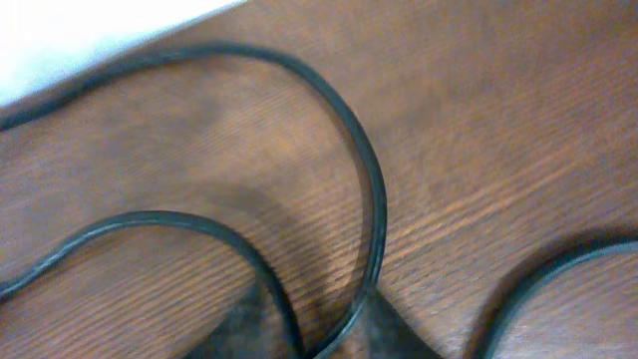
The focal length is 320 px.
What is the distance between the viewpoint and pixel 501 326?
110mm

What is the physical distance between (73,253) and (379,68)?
15.4 centimetres

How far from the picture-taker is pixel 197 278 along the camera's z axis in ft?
0.416

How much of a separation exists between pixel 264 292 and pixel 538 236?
10.3 cm

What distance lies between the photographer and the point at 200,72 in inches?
6.05

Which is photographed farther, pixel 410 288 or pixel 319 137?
pixel 319 137

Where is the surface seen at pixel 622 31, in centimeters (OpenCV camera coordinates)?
(12.9, -6.2, 13.6)

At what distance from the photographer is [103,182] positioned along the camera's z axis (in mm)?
143

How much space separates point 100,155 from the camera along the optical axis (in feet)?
0.483

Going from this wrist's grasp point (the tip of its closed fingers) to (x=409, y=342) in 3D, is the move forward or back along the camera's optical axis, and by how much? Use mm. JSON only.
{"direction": "back", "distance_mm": 34}

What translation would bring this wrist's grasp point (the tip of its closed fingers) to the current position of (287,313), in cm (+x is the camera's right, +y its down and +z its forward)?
(-1.0, 1.5, 2.4)

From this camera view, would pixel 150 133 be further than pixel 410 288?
Yes

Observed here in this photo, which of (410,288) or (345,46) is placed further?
(345,46)

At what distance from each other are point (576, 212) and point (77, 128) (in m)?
0.216

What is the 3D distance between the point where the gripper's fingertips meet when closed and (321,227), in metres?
0.036

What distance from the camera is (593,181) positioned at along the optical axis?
120 millimetres

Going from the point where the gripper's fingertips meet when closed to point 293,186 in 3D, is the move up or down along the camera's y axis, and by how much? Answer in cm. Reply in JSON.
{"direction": "up", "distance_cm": 3.1}

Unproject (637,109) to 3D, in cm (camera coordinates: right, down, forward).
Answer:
(12.6, -2.7, 12.6)

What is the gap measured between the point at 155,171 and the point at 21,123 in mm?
78

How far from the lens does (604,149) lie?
0.123 m

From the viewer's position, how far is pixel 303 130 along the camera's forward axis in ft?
0.458

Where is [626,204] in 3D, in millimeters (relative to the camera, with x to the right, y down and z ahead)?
(113, 10, 117)

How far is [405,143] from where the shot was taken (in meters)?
0.133

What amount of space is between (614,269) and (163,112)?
18.9 cm

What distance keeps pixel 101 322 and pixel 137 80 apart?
0.357 ft
